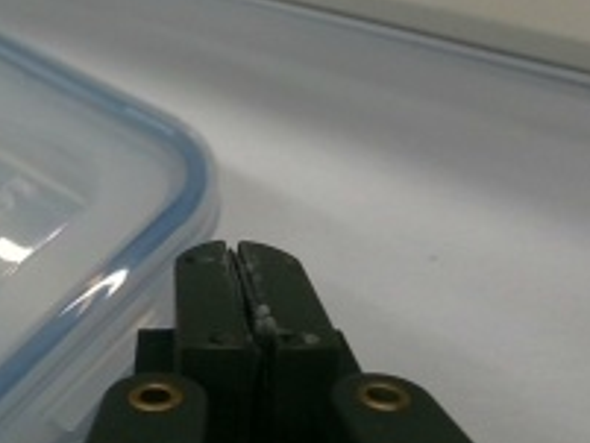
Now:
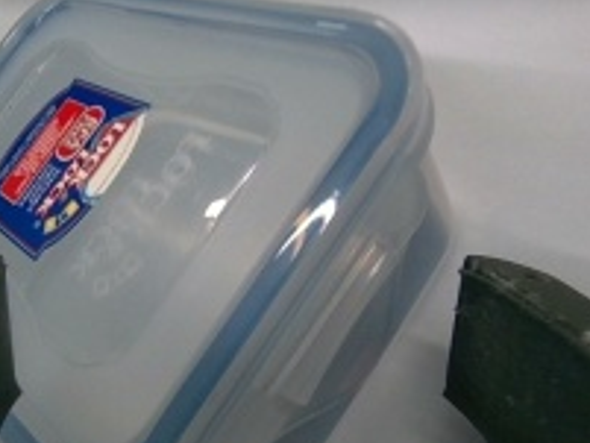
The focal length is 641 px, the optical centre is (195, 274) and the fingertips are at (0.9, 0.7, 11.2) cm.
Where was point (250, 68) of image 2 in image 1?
[79, 138]
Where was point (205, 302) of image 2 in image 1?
[0, 330]
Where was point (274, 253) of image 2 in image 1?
[66, 304]
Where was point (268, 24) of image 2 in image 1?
[101, 106]
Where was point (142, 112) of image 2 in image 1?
out of view
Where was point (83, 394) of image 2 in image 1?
out of view
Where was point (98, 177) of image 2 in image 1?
out of view
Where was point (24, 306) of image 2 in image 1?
out of view
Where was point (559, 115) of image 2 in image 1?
[306, 240]
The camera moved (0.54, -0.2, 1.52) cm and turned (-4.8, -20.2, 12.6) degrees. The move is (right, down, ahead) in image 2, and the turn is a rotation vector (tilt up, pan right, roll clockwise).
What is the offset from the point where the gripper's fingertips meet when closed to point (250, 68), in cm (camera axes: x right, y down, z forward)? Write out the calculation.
Match in image 1: (79, 138)
Lens distortion: small
Without the rotation = (79, 138) rotated by (4.8, 20.2, -12.6) degrees = (272, 86)
Parallax in x = 272 - 250 = 22 px
Pixels from centre = 272 - 195 = 77 px
Depth = (focal length * move right - pixels from centre * move ahead) / parallax = (641 * 0.54 - 77 * 1.52) / 22 = (346.14 - 117.04) / 22 = 229.1 / 22 = 10.4 cm
Right of the camera = (x - centre x) * depth / focal length = (250 - 195) * 10.4 / 641 = 0.9 cm
Down from the camera = (y - centre y) * depth / focal length = (68 - 274) * 10.4 / 641 = -3.3 cm
Offset = (right, down, depth) - fingertips = (0.9, -3.3, 10.4) - (0.9, 0.7, 11.2) = (0.0, -4.0, -0.8) cm
Between the fingers? no
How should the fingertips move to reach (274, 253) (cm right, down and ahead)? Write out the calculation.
Match in image 1: (66, 304)
Lens distortion: small
Without the rotation = (66, 304) rotated by (4.8, 20.2, -12.6) degrees = (296, 252)
Parallax in x = 296 - 274 = 22 px
Pixels from centre = 296 - 195 = 101 px
Depth = (focal length * move right - pixels from centre * move ahead) / parallax = (641 * 0.54 - 101 * 1.52) / 22 = (346.14 - 153.52) / 22 = 192.62 / 22 = 8.8 cm
Right of the camera = (x - centre x) * depth / focal length = (274 - 195) * 8.8 / 641 = 1.1 cm
Down from the camera = (y - centre y) * depth / focal length = (253 - 274) * 8.8 / 641 = -0.3 cm
Offset = (right, down, depth) - fingertips = (1.1, -0.3, 8.8) - (0.9, 0.7, 11.2) = (0.2, -1.0, -2.4) cm
Between the fingers? maybe
